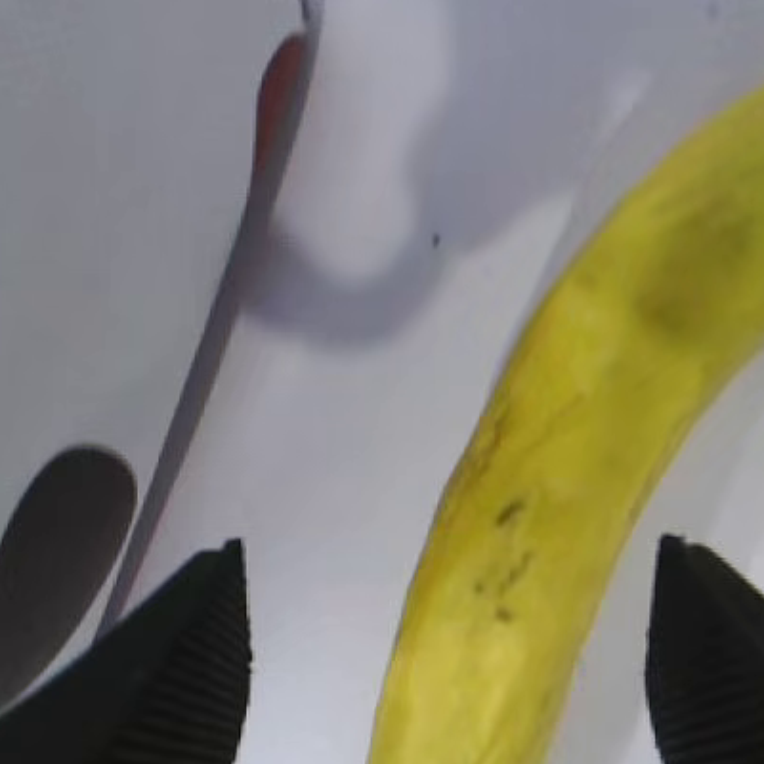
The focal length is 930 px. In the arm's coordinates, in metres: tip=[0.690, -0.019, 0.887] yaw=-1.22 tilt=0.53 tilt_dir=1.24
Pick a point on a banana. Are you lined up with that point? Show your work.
Banana: at (602, 466)
Going straight down, the gripper lands at: (514, 556)
Gap right in the image ≈ 0.013 m
Gap up in the image ≈ 0.014 m
Image right, in the arm's axes = (cos(yaw), sin(yaw)) = (cos(-1.22), sin(-1.22)) = (0.344, -0.939)
Image up, in the arm's axes = (-sin(yaw), cos(yaw)) = (0.939, 0.344)
Move = gap right × image right + gap up × image up = 0.013 × (0.344, -0.939) + 0.014 × (0.939, 0.344) = (0.018, -0.007) m
Target = tip + move = (0.690, -0.019) + (0.018, -0.007) = (0.708, -0.026) m
Length of the move = √(0.018² + (-0.007)²) = 0.019 m
Lined up (within 0.02 m)? 0.019 < 0.02, so yes
